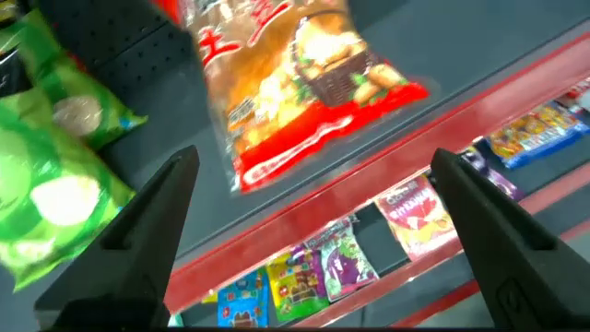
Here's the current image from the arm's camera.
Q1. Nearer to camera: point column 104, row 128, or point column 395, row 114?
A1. Point column 395, row 114, by the look of it.

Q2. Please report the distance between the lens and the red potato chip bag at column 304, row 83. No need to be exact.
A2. Roughly 9in from the viewpoint.

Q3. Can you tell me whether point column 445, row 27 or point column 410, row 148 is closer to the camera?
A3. Point column 410, row 148, I think.

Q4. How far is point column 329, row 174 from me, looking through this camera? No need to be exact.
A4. Somewhere near 10in.

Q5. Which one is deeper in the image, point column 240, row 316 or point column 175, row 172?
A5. It's point column 240, row 316.

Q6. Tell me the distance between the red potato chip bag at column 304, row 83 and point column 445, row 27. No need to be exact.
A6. Somewhere around 6in.

